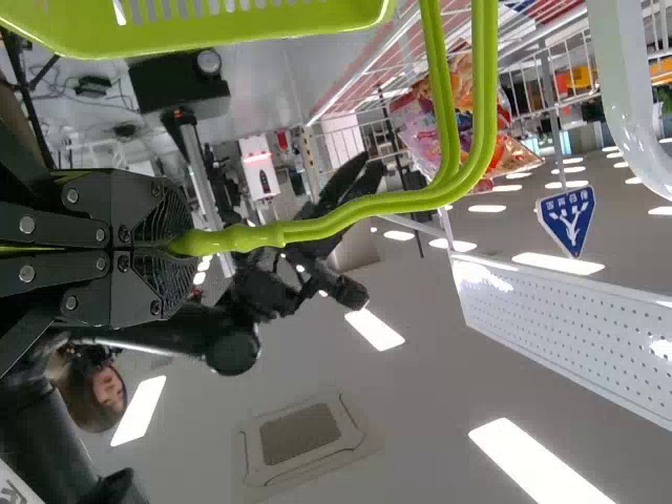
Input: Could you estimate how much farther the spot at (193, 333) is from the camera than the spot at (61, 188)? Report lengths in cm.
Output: 38 centimeters
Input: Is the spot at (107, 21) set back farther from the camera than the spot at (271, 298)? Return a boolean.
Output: false
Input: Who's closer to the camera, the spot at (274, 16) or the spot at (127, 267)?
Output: the spot at (127, 267)
